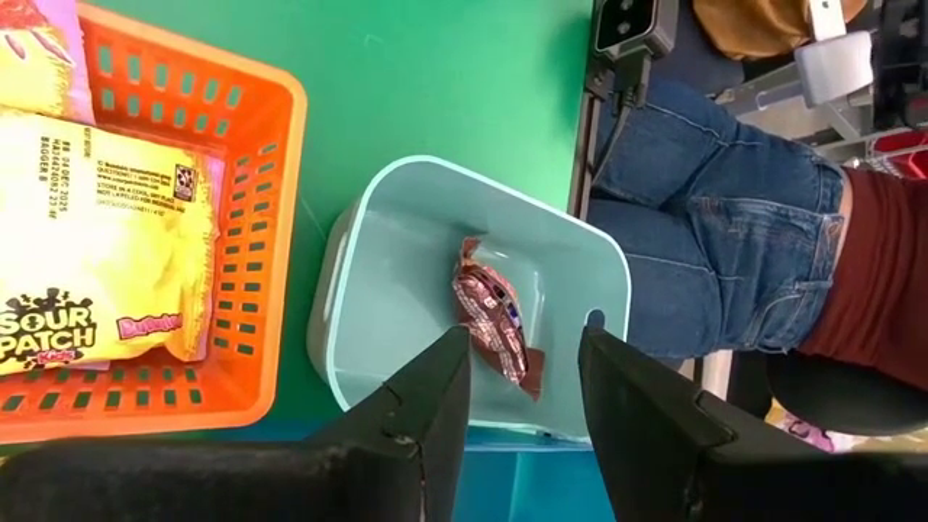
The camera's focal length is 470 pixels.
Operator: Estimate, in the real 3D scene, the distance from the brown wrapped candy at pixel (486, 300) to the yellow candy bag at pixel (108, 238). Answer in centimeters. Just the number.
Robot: 15.2
